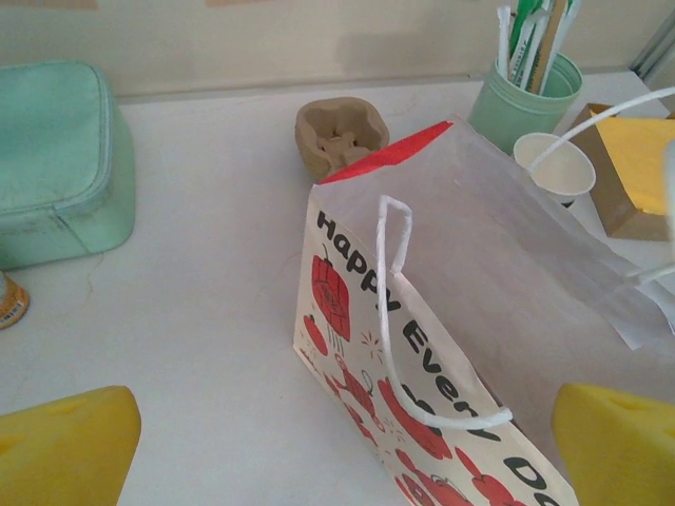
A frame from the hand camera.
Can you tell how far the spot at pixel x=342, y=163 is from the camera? roughly 19.0 inches
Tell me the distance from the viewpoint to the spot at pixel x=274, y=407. roughly 15.9 inches
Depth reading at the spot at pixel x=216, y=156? roughly 22.2 inches
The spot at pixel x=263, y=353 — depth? roughly 16.9 inches
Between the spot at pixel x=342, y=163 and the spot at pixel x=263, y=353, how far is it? roughly 9.1 inches
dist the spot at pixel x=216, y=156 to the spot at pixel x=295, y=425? roughly 14.3 inches
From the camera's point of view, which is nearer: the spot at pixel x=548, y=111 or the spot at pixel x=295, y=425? the spot at pixel x=295, y=425
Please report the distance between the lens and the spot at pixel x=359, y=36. roughly 25.1 inches
